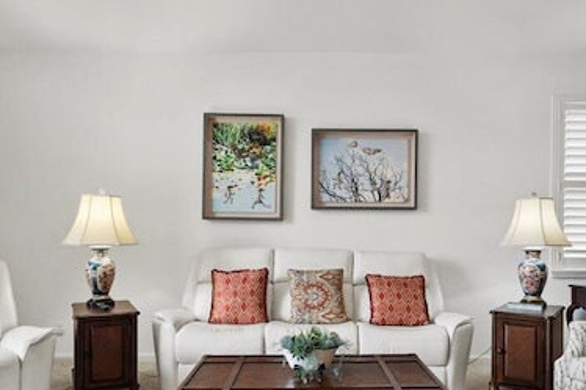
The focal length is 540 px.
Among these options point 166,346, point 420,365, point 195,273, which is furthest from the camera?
point 195,273

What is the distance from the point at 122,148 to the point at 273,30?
161cm

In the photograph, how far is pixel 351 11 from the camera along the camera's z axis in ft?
13.6

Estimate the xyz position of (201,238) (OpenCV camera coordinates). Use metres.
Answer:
(-0.78, 0.38, 4.66)

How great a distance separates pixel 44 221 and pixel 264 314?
2.15 m

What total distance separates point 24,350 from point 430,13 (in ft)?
11.5

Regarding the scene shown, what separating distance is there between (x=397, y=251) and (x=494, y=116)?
1421 mm

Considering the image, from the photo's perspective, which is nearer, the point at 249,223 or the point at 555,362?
the point at 555,362

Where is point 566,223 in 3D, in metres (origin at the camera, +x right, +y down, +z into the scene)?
(2.34, 0.24, 4.55)

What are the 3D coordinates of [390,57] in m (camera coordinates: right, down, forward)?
(0.84, -1.16, 4.72)

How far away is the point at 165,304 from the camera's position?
466 cm

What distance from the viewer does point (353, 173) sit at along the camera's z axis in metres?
4.63

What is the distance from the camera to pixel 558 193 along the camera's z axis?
456 cm

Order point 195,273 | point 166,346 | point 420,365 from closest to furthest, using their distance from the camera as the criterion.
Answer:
point 420,365
point 166,346
point 195,273

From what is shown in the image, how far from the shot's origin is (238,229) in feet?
15.3

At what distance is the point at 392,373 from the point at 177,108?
3.07 metres

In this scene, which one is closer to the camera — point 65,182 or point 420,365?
point 420,365

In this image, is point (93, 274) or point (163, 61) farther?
point (163, 61)

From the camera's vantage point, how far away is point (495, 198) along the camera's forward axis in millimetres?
4603

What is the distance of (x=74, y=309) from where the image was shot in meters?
3.64

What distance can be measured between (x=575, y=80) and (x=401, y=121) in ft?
5.00

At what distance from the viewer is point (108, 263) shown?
3.83m

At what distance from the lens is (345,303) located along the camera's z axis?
406 cm
